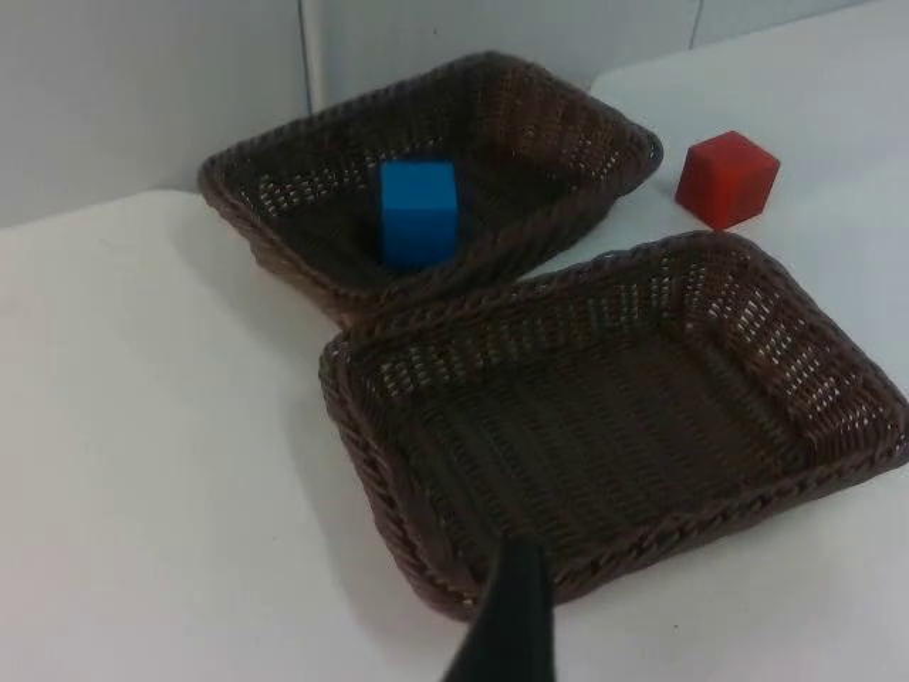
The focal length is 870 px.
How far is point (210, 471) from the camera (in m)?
0.501
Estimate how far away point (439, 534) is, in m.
0.455
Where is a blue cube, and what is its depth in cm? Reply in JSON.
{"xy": [418, 191], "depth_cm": 57.4}
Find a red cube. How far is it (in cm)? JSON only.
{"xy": [730, 174], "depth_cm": 64.3}
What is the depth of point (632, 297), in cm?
55.8
